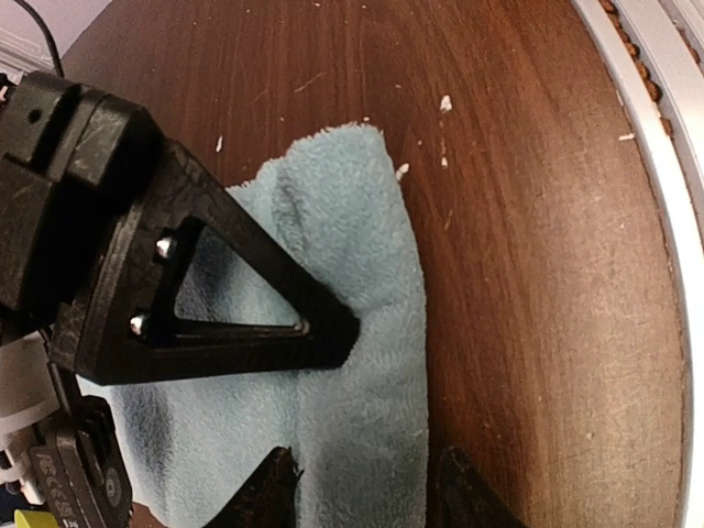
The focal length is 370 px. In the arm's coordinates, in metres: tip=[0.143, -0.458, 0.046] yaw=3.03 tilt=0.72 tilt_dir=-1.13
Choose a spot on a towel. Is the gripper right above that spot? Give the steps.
Towel: at (194, 437)
Spot straight below the gripper: (387, 451)
Error right in the picture ≈ -0.092 m
Error up in the picture ≈ -0.011 m, ignoring height (the point only appears above the landing spot because of the viewpoint)
Picture right, in the arm's axes = (cos(yaw), sin(yaw)) = (cos(3.03), sin(3.03)) = (-0.994, 0.111)
Picture up, in the arm's axes = (-sin(yaw), cos(yaw)) = (-0.111, -0.994)
Move = error right × picture right + error up × picture up = -0.092 × (-0.994, 0.111) + (-0.011) × (-0.111, -0.994) = (0.093, 0.001) m
Target = tip + move = (0.143, -0.458) + (0.093, 0.001) = (0.236, -0.457) m
Distance to move = √(0.093² + 0.001²) = 0.093 m
Lined up (within 0.02 m)? 0.093 ≥ 0.02, so no
